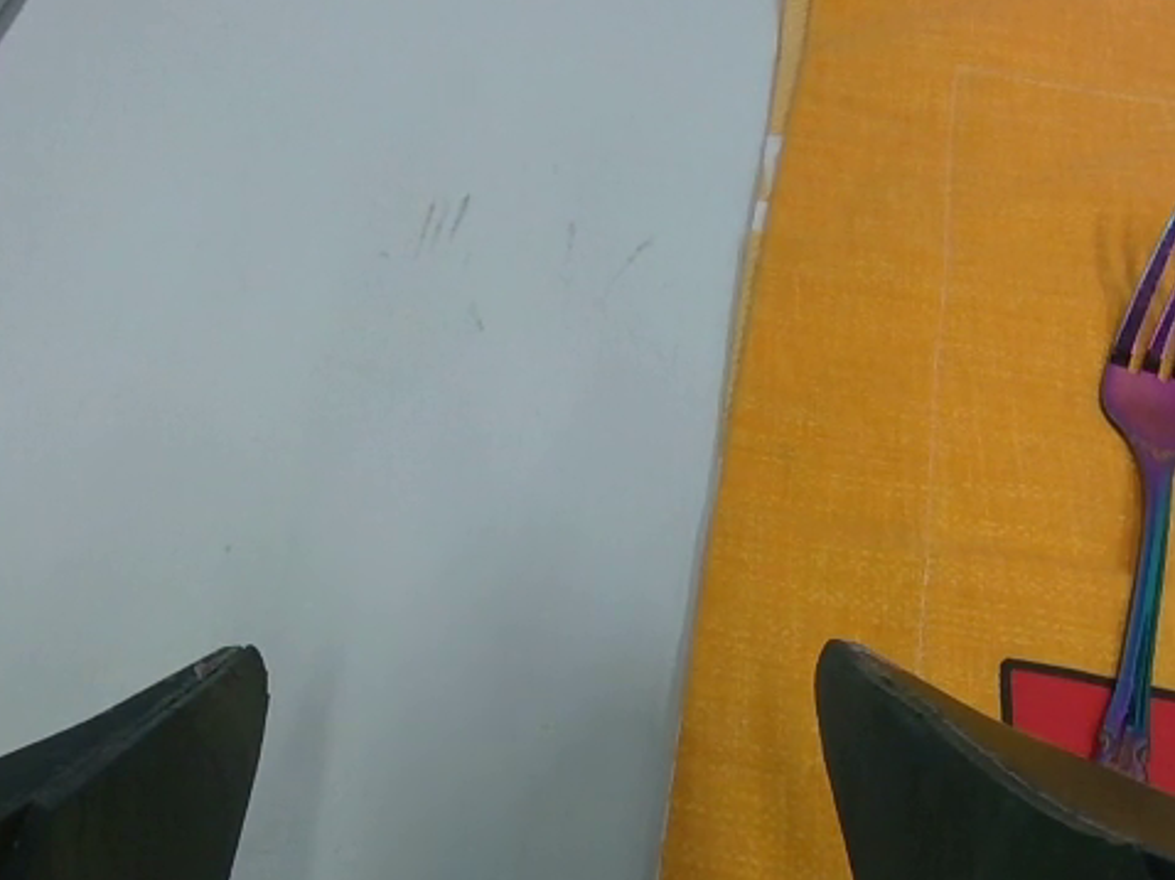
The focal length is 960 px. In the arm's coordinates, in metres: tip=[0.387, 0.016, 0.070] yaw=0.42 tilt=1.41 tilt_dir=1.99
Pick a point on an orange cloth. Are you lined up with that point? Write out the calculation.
Orange cloth: at (994, 141)
Spot straight below the gripper: (540, 772)
Error right in the image ~ 0.130 m
Error up in the image ~ 0.181 m
Image right, in the arm's axes = (cos(yaw), sin(yaw)) = (cos(0.42), sin(0.42)) = (0.913, 0.408)
Image up, in the arm's axes = (-sin(yaw), cos(yaw)) = (-0.408, 0.913)
Move = error right * image right + error up * image up = 0.130 * (0.913, 0.408) + 0.181 * (-0.408, 0.913) = (0.045, 0.218) m
Target = tip + move = (0.387, 0.016) + (0.045, 0.218) = (0.432, 0.234) m
Distance to move = sqrt(0.045**2 + 0.218**2) = 0.223 m
Lined up (within 0.02 m)? 0.223 >= 0.02, so no
